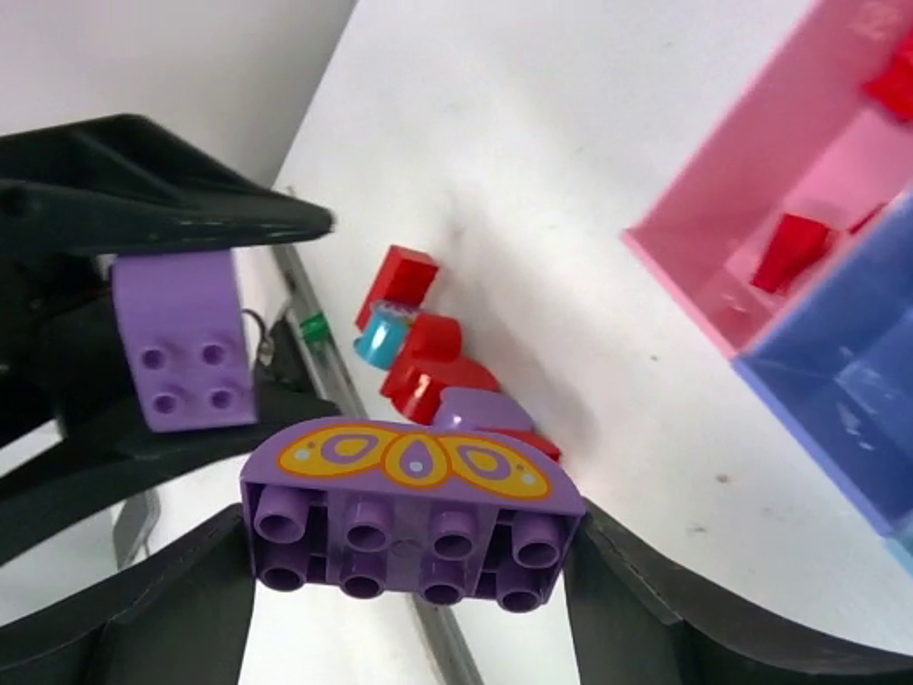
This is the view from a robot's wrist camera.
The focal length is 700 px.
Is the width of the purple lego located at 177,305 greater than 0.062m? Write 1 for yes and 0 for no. 0
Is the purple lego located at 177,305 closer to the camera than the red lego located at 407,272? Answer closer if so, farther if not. closer
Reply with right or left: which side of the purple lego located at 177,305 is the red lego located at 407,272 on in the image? right
